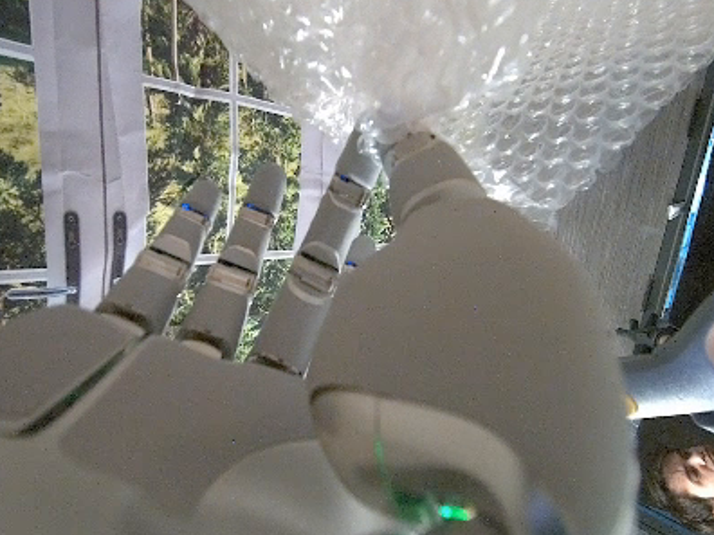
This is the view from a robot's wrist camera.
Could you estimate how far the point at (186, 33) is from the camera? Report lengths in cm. 46.6 centimeters.
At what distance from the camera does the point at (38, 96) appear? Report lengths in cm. 37.3 centimeters.
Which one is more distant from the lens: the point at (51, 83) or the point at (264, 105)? The point at (264, 105).
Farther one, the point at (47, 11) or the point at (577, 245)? The point at (577, 245).
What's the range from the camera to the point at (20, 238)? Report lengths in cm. 37.8 centimeters.
